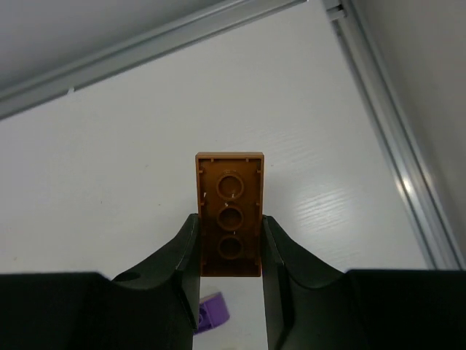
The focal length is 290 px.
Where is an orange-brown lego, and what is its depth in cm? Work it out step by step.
Position in the image: (230, 178)
Opposite edges: (230, 152), (230, 275)
Apparent span = 275 - 152 = 123 px
Actual span ≈ 6.0 cm
Distance = focal length · actual span / apparent span = 290 · 6.0 / 123 = 14.1 cm
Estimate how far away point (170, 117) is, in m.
0.380
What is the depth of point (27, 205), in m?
0.399
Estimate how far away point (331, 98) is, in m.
0.350
